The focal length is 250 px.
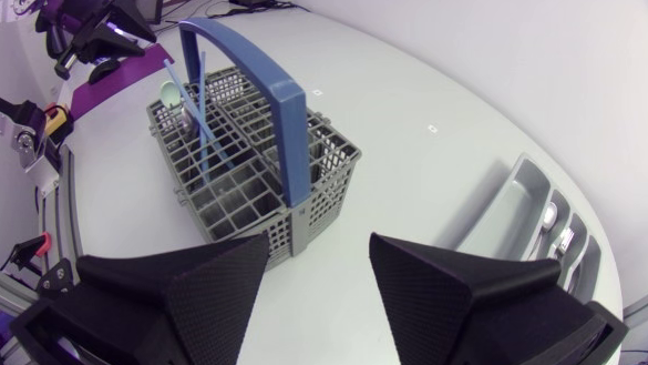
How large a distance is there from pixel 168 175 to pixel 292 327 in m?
0.274

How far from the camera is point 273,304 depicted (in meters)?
0.246

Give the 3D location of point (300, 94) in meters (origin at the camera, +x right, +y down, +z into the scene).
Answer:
(-0.012, -0.044, 0.122)

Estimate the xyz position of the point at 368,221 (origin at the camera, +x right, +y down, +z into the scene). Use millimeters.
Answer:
(57, 50, 317)

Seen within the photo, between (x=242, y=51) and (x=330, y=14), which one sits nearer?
(x=242, y=51)

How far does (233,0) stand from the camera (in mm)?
884

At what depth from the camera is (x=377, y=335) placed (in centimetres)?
23.3

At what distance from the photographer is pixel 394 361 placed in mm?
215

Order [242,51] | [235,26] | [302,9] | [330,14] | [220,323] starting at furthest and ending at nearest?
[302,9]
[330,14]
[235,26]
[242,51]
[220,323]

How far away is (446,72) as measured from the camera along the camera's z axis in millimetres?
600

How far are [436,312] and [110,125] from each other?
60.2 centimetres

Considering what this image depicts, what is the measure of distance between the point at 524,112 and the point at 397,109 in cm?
37.5

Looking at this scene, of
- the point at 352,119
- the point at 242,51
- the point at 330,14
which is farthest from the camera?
the point at 330,14

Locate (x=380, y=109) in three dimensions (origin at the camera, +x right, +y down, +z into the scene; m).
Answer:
(0.108, -0.139, 0.459)

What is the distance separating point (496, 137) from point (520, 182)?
13.3 centimetres

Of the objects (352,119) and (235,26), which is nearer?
(352,119)

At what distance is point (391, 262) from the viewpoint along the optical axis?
9.0 centimetres

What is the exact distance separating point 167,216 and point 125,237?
75 mm

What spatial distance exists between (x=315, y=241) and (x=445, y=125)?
35.0cm

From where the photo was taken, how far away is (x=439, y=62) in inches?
23.64

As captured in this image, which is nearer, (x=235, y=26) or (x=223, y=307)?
(x=223, y=307)

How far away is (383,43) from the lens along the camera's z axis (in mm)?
672

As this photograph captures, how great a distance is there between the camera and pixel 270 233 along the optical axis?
0.186 metres
